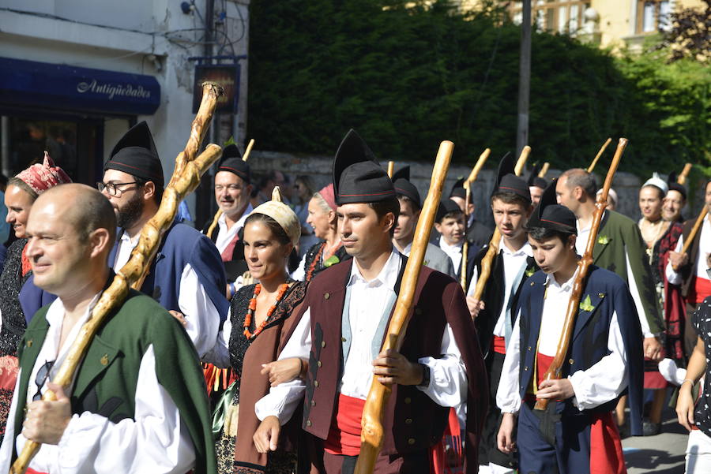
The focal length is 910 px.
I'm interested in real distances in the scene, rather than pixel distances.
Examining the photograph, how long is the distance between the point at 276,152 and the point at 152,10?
2.88 metres

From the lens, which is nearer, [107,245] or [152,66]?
[107,245]

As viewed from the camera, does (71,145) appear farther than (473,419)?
Yes

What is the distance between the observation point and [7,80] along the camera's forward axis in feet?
37.8

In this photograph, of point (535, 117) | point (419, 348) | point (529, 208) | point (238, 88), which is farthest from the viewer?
point (535, 117)

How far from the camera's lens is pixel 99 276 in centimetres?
287

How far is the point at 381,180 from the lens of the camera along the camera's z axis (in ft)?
12.5

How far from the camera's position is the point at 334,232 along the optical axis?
641cm

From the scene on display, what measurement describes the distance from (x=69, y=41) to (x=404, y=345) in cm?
1030

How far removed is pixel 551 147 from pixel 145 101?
9.59 metres

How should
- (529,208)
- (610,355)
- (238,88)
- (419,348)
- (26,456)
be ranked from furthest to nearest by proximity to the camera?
(238,88)
(529,208)
(610,355)
(419,348)
(26,456)

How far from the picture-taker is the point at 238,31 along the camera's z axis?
14.0 meters

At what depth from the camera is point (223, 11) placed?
45.3 ft

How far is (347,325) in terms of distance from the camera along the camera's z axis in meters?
3.73

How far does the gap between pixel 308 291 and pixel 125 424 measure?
4.55 feet

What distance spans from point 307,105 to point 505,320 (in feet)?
31.2

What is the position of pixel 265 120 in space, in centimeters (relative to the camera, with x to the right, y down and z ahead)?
(-149, -193, 1508)

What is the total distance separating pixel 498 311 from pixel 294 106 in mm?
9328

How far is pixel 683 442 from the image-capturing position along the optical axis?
8.07m

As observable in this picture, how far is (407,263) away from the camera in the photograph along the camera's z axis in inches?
146

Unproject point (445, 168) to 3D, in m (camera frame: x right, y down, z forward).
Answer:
(0.35, -0.27, 3.59)

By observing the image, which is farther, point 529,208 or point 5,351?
point 529,208

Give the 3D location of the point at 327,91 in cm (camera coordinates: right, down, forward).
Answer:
(-48, -253, 1577)
